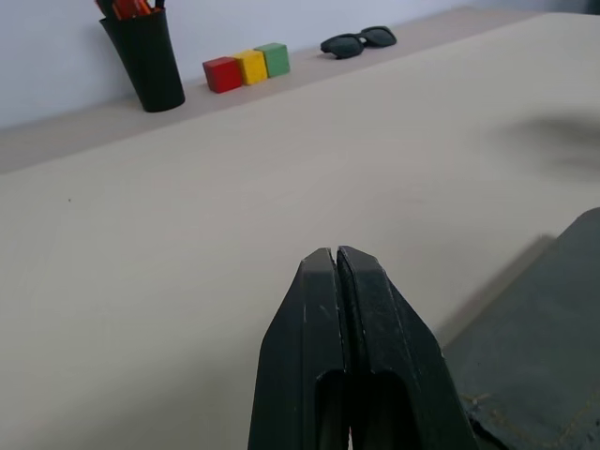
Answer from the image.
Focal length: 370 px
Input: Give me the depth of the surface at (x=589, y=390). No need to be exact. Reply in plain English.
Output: The camera depth at the surface at (x=589, y=390) is 11 cm.
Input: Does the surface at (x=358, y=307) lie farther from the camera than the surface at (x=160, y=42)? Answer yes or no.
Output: No
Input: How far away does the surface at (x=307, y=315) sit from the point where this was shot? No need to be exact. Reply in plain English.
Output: From the lens, the surface at (x=307, y=315) is about 7 cm away.
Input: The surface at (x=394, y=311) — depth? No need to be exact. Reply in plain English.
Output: The surface at (x=394, y=311) sits 7 cm from the camera.
